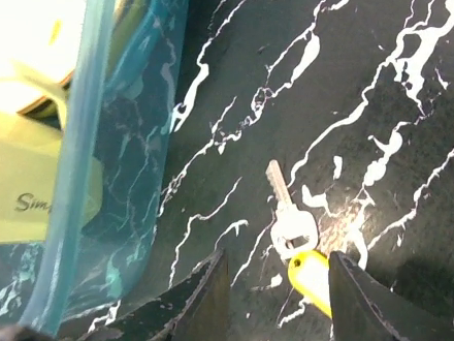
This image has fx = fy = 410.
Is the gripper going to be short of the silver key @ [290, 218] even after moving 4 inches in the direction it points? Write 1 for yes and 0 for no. 0
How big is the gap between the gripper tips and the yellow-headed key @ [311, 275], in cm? 5.7 centimetres
